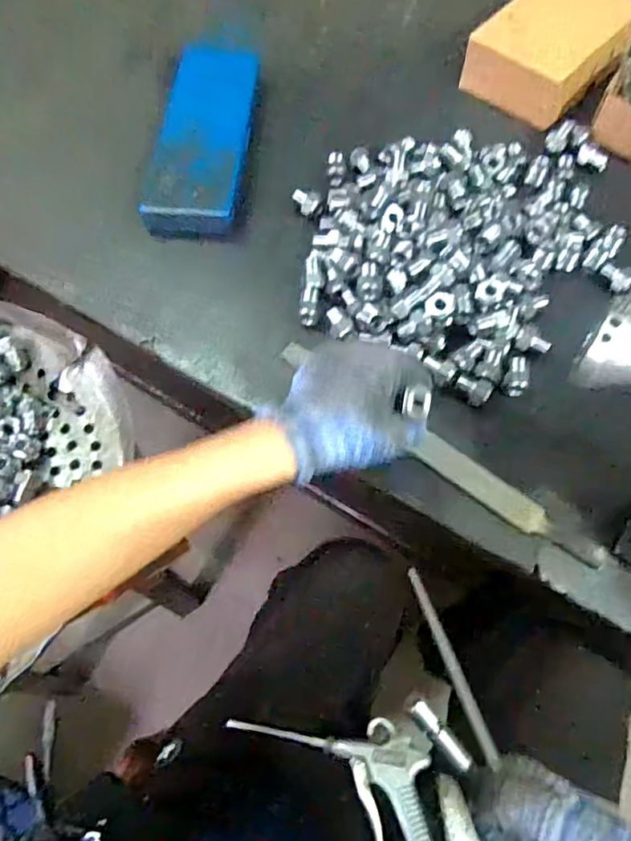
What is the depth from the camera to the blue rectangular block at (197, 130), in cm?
60.3
